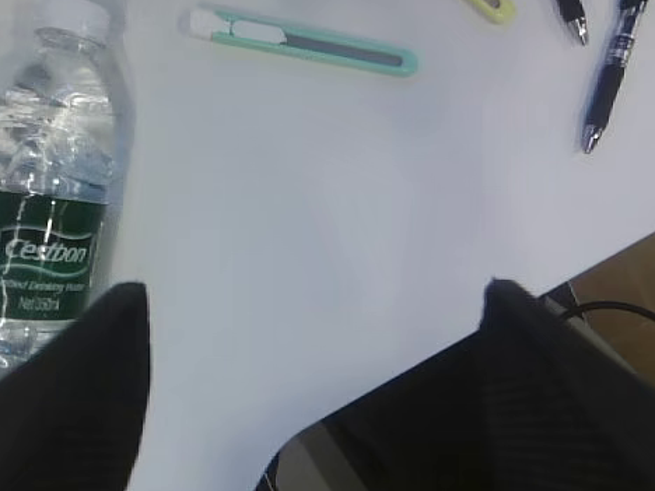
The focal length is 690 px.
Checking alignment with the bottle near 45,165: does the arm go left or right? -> left
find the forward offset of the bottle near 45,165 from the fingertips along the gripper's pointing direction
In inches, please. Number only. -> 7.2
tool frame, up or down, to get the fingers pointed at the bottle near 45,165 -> down
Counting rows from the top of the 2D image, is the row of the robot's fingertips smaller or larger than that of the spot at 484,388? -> smaller
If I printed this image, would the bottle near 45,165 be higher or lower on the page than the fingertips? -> higher
